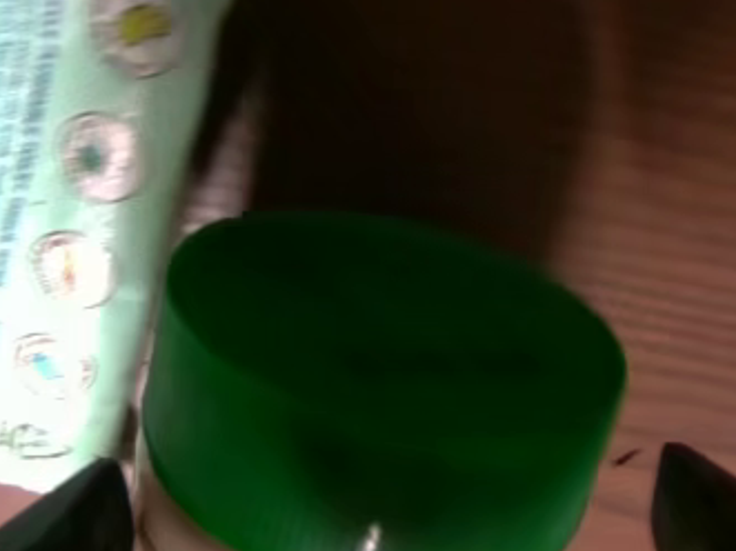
Prompt: Using the camera on the wrist, should the hand be nudged up or down to point right at the green-lidded container @ (408, 512)? Format: JSON
Response: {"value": "up"}

Prompt: For the green-lidded container @ (408, 512), what's the left/right correction for the gripper? Use millimetres. A rough figure will do. Format: JSON Use signs: + is right.
Response: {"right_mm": 3}

